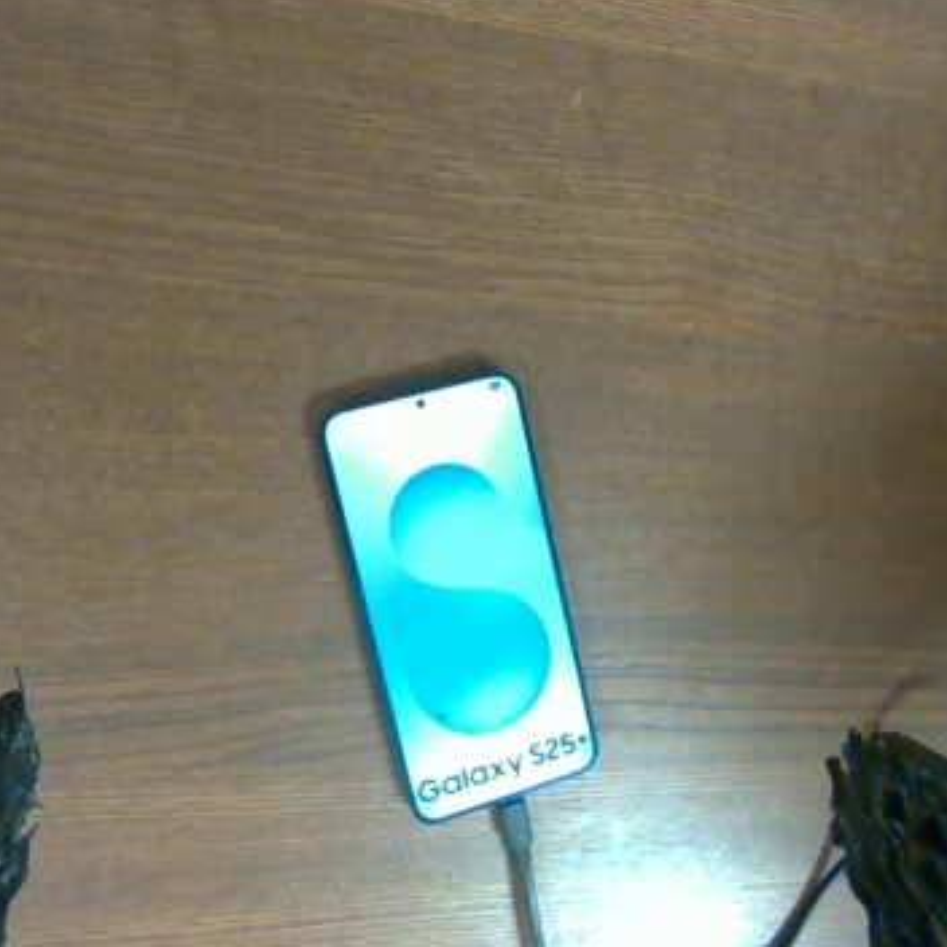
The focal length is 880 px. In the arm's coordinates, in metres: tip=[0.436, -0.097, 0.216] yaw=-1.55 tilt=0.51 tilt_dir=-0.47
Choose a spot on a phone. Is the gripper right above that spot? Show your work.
Phone: at (431, 461)
Where the gripper would land: (289, 549)
Offset right in the image ≈ 0.049 m
Offset up in the image ≈ 0.032 m
Image right, in the arm's axes = (cos(yaw), sin(yaw)) = (cos(-1.55), sin(-1.55)) = (0.021, -1.000)
Image up, in the arm's axes = (-sin(yaw), cos(yaw)) = (1.000, 0.021)
Move = offset right × image right + offset up × image up = 0.049 × (0.021, -1.000) + 0.032 × (1.000, 0.021) = (0.033, -0.048) m
Target = tip + move = (0.436, -0.097) + (0.033, -0.048) = (0.469, -0.145) m
Distance to move = √(0.033² + (-0.048)²) = 0.058 m
Lined up (within 0.02 m)? 0.058 ≥ 0.02, so no
